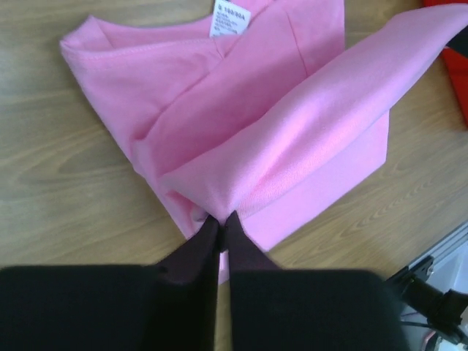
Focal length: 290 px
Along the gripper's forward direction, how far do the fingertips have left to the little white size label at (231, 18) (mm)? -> 152
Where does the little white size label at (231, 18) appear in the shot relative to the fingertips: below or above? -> above
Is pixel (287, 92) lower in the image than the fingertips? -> no
